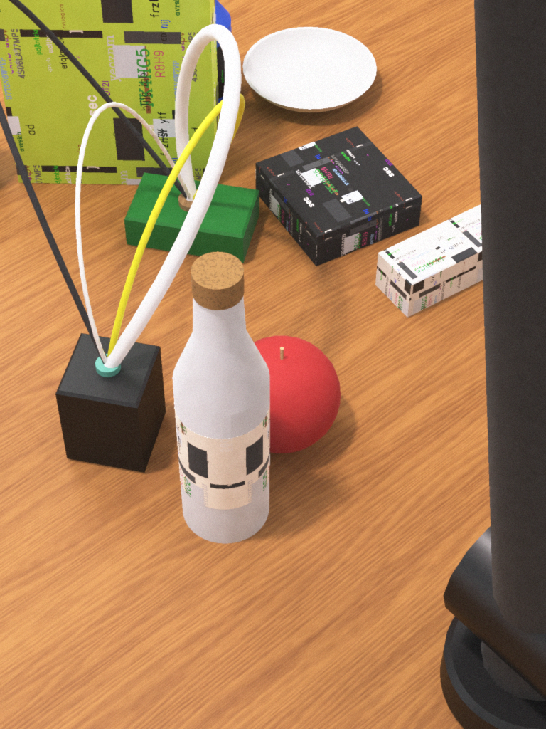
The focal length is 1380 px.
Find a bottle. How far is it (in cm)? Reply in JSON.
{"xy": [222, 409], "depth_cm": 82.8}
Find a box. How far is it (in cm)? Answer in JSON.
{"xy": [338, 195], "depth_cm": 111.3}
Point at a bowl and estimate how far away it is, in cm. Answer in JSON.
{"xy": [309, 69], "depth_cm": 127.1}
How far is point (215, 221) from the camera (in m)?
1.10
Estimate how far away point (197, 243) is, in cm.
110.2
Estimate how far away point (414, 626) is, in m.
0.89
